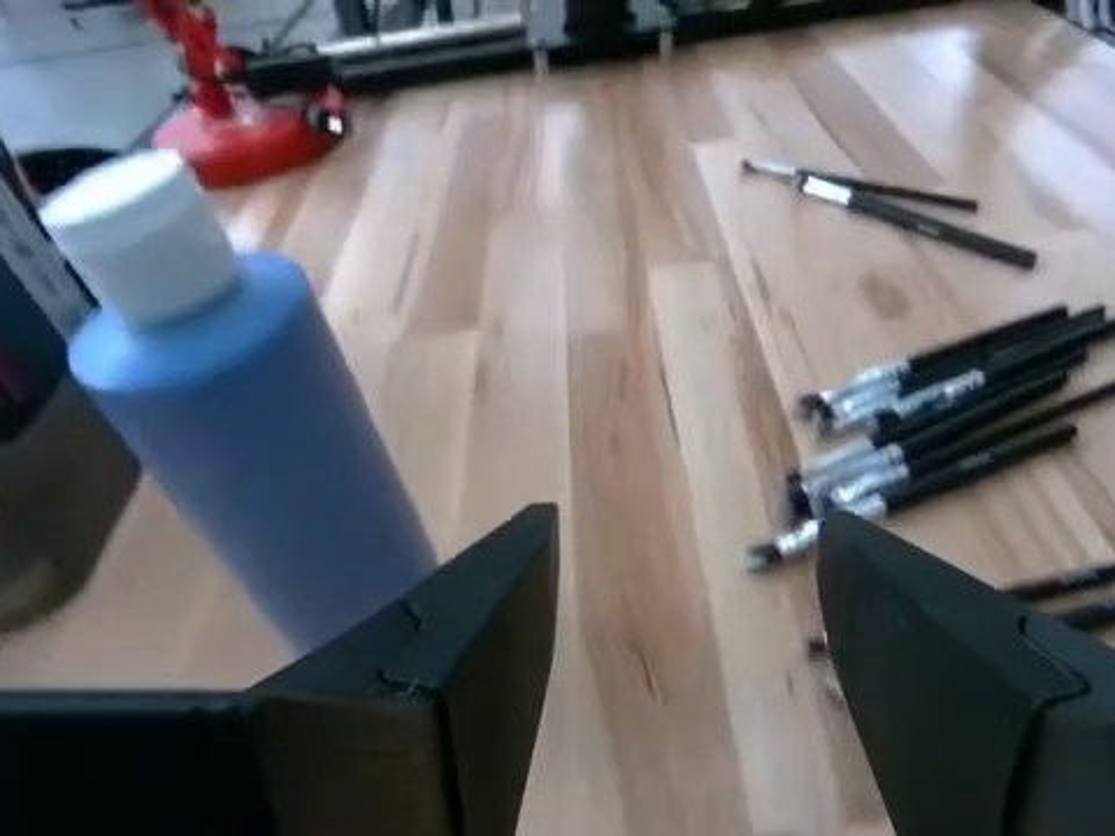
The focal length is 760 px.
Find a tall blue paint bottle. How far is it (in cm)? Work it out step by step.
Pixel: (207, 361)
Opposite edges: (143, 460), (324, 319)
Size in pixels = √((324 - 143)² + (460 - 319)²) = 229 px
Physical size ≈ 4.7 cm
Depth = focal length × physical size / size in pixels = 760 × 4.7 / 229 = 15.6 cm
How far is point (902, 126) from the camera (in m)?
0.489
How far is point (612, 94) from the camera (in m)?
0.589
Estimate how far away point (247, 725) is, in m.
0.035
